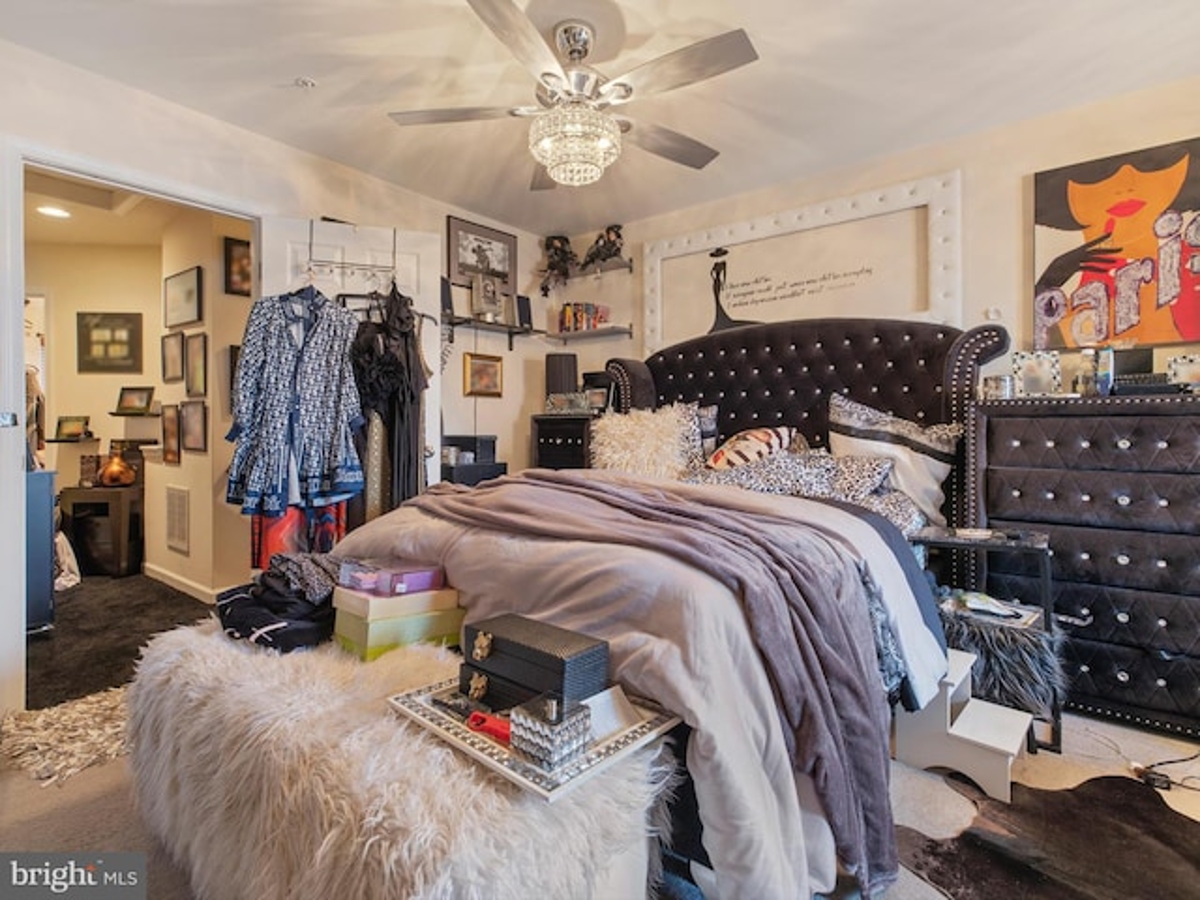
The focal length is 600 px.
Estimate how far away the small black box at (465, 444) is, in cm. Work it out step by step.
Opposite edges: (442, 446), (496, 446)
Real size ≈ 36.7 cm
Size in the image = 496 − 442 = 54 px
Distance from the camera = focal length × real size ÷ size in the image = 600 × 36.7 ÷ 54 = 407.8 cm
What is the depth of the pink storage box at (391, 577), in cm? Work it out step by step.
Opposite edges: (338, 577), (444, 584)
Real size ≈ 29.3 cm
Size in the image = √((444 − 338)² + (584 − 577)²) = 106 px
Distance from the camera = focal length × real size ÷ size in the image = 600 × 29.3 ÷ 106 = 165.8 cm
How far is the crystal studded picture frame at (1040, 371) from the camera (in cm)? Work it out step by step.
Opposite edges: (1013, 373), (1061, 373)
Real size ≈ 21.8 cm
Size in the image = 1061 − 1013 = 48 px
Distance from the camera = focal length × real size ÷ size in the image = 600 × 21.8 ÷ 48 = 272.5 cm
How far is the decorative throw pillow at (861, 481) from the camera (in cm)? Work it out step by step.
Opposite edges: (831, 477), (888, 477)
Real size ≈ 25.2 cm
Size in the image = 888 − 831 = 57 px
Distance from the camera = focal length × real size ÷ size in the image = 600 × 25.2 ÷ 57 = 265.3 cm
